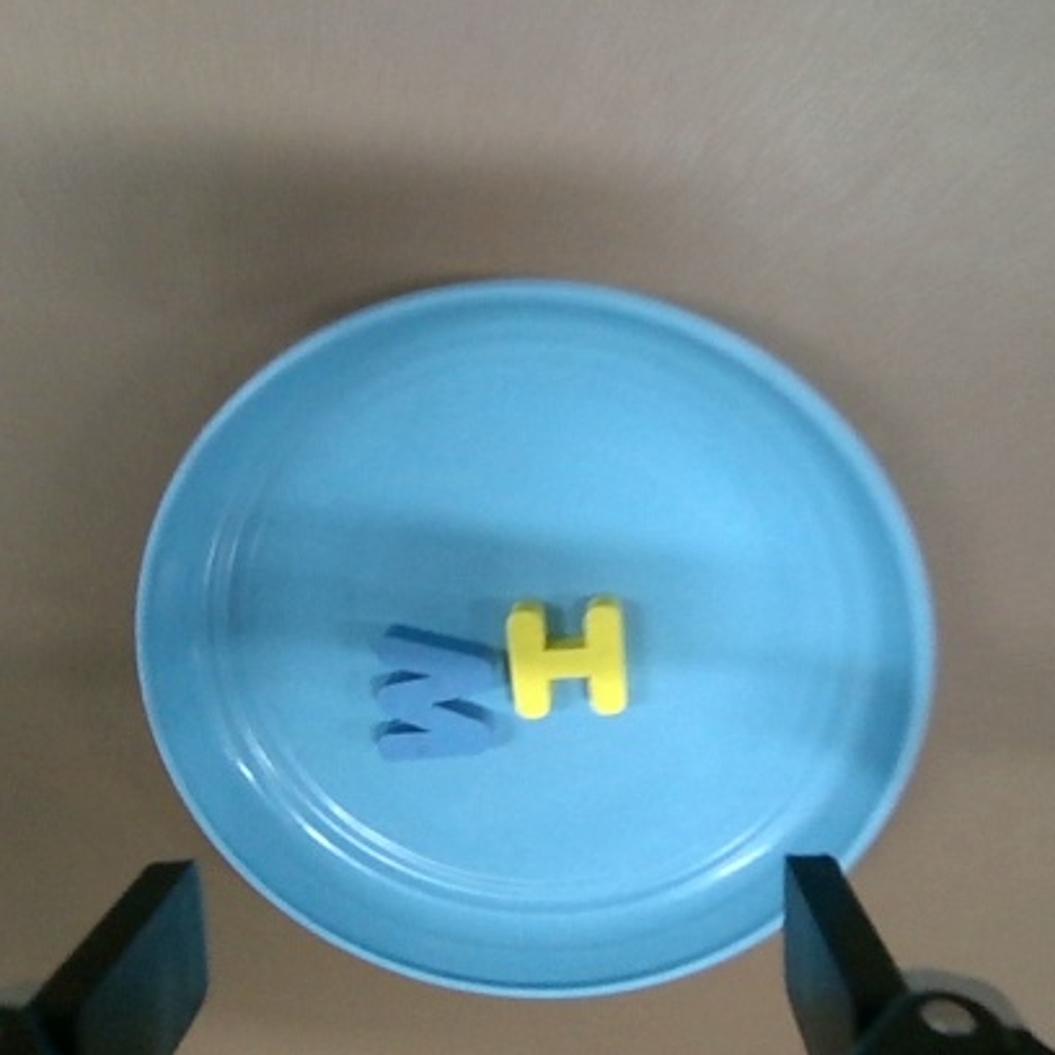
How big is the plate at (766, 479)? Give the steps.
Actual size: about 19.7 cm
Edges: (138, 639), (932, 639)
Size in the image = 932 - 138 = 794 px
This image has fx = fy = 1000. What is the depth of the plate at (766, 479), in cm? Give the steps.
Distance from the camera = focal length * actual size / size in the image = 1000 * 19.7 / 794 = 24.8 cm
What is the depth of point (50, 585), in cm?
27.4
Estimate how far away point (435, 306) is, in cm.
22.2
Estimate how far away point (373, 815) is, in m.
0.286
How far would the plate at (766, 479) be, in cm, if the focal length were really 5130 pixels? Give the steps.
Distance from the camera = focal length * actual size / size in the image = 5130 * 19.7 / 794 = 127.3 cm
